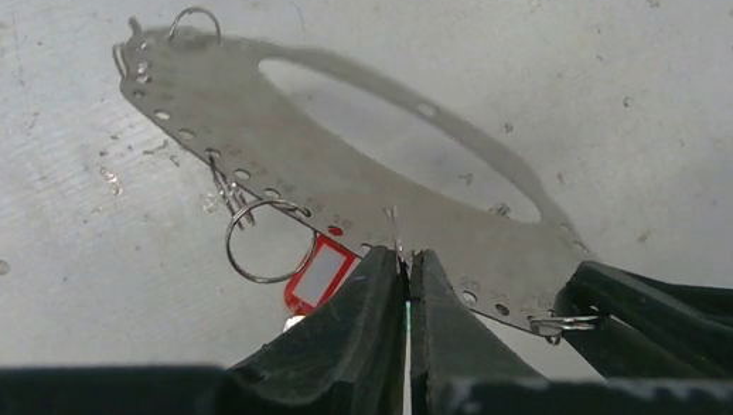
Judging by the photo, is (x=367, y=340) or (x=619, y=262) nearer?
(x=367, y=340)

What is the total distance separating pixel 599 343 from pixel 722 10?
0.29 metres

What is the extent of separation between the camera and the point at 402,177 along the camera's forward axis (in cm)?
32.3

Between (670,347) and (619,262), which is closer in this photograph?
(670,347)

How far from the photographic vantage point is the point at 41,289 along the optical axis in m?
0.30

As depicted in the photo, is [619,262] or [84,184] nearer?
[84,184]

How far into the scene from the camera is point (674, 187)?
0.36m

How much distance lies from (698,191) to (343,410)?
364 millimetres

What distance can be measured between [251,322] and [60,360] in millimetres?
88

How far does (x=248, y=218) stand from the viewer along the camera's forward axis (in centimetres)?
31.6

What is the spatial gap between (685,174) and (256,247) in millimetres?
257

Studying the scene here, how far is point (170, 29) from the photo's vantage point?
1.001 ft

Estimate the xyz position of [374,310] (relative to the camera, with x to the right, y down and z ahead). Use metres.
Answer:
(0.002, 0.017, 0.101)

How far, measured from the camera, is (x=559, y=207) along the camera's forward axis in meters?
0.34

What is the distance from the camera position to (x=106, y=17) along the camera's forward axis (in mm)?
301

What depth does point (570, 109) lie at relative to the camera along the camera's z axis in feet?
1.13

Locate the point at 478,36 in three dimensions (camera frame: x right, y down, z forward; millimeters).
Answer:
(63, -95, 332)

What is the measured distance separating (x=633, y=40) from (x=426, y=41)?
0.422 ft

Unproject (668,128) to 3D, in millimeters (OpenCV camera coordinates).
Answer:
(184, -48, 355)

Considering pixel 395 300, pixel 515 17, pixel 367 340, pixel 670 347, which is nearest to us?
pixel 367 340

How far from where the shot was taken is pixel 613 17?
0.34 meters

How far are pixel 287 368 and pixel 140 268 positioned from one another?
25.2 cm

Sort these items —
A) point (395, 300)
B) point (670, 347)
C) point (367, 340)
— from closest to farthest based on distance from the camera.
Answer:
point (367, 340), point (395, 300), point (670, 347)
